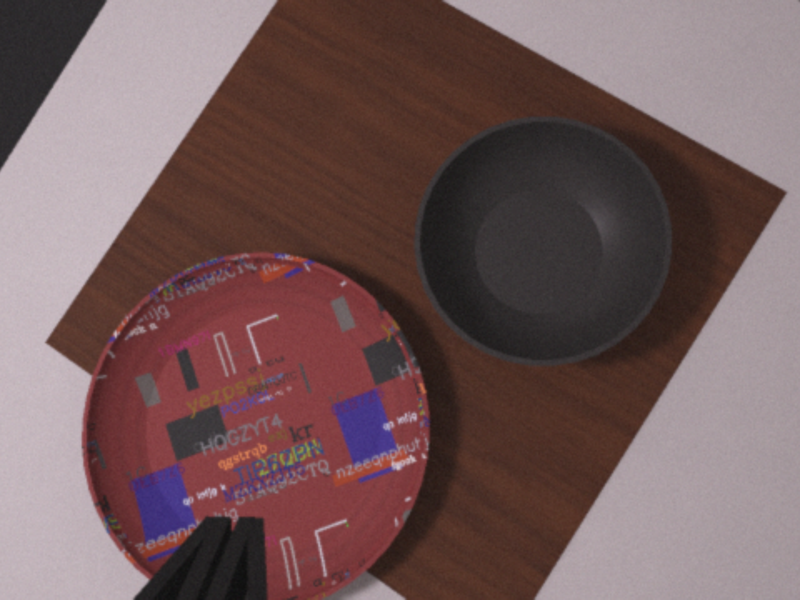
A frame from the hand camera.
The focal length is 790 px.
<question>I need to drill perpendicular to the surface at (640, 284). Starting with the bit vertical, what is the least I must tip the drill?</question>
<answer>About 57°</answer>
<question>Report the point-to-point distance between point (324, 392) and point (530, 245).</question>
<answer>About 139 mm</answer>
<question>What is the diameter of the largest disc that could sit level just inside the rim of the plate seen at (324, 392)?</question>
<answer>About 185 mm</answer>
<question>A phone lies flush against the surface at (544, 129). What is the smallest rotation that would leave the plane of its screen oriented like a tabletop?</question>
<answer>About 63°</answer>
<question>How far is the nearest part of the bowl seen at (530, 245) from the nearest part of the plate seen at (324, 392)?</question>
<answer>About 26 mm</answer>
